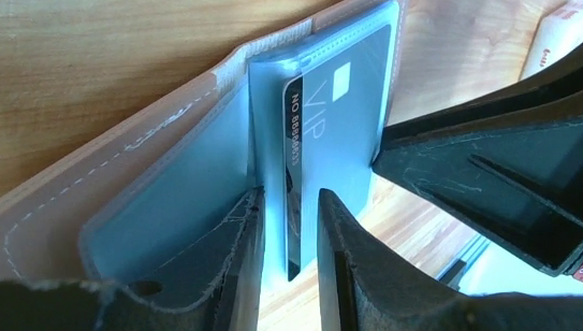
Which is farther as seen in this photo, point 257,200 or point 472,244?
point 472,244

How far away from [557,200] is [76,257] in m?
0.162

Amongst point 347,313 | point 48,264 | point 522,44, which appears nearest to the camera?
point 347,313

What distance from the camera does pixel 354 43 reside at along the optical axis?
0.144m

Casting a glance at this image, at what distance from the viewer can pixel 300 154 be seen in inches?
5.56

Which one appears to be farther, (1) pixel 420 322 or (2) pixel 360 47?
(2) pixel 360 47

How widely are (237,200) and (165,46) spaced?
0.053 metres

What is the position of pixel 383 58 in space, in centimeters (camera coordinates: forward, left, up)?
(16.3, -3.3, 3.8)

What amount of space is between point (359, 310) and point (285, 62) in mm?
74

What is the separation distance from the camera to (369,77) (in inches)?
6.29

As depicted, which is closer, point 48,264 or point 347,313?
point 347,313

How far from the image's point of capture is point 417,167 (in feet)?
0.601

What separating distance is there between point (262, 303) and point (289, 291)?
2.0 centimetres

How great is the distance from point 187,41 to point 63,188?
0.043 m

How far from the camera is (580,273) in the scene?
17.8 centimetres

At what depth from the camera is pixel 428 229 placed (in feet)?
1.259

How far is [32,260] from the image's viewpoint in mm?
97

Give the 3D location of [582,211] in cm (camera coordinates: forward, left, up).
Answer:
(16.8, -10.6, -1.7)

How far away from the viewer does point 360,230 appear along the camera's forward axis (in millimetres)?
107

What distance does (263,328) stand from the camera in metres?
0.210

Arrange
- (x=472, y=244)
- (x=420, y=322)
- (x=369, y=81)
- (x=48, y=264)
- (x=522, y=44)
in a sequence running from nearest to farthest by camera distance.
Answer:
(x=420, y=322) < (x=48, y=264) < (x=369, y=81) < (x=522, y=44) < (x=472, y=244)

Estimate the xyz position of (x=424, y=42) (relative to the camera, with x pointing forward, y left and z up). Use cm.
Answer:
(21.9, -6.4, 5.9)

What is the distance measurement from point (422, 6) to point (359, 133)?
7.4 centimetres
